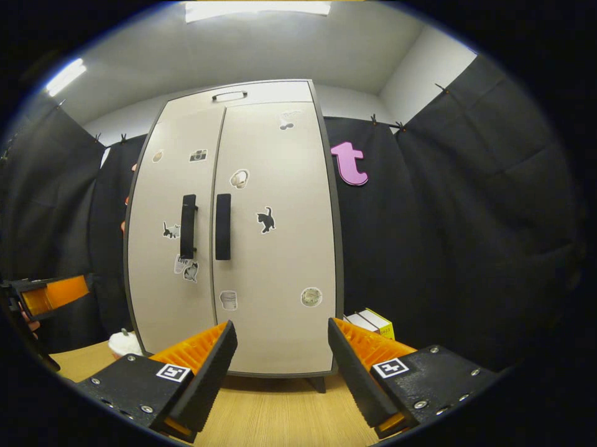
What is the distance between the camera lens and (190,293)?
361 millimetres

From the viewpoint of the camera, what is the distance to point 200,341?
0.097 meters

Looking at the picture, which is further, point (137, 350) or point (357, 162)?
point (357, 162)

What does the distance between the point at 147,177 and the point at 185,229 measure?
0.783 feet

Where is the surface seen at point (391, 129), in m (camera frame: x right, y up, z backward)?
(0.657, 0.731, -1.119)

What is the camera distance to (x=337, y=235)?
1.342 feet

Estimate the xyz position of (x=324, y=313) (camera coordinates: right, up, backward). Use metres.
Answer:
(0.060, -0.212, -0.374)

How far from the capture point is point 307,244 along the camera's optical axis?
40.0 centimetres

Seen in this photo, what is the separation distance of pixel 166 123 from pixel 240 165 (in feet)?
1.142

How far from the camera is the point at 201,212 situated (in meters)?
0.398

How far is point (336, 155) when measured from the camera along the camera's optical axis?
3.199 ft

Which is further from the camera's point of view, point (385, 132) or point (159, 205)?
point (385, 132)

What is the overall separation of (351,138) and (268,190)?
85.0cm

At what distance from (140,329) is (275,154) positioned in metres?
0.633

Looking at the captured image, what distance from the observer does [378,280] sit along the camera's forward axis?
32.75 inches

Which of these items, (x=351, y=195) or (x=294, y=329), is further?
(x=351, y=195)

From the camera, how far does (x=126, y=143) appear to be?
29.46 inches
